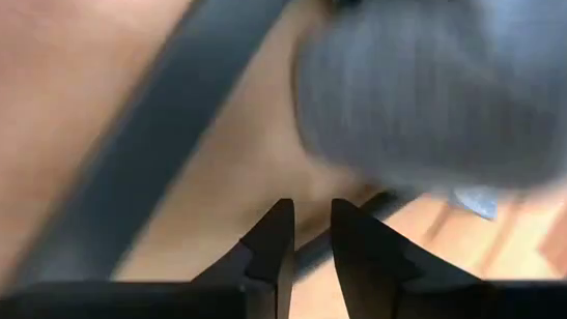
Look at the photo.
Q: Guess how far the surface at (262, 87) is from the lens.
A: 9.3 centimetres
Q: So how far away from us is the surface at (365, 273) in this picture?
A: 7.4 centimetres
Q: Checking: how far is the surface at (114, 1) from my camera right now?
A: 7.3 centimetres
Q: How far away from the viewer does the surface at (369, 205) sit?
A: 12.0 centimetres
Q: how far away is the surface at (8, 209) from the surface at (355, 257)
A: 8.0 centimetres
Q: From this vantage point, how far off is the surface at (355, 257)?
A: 8.1 centimetres
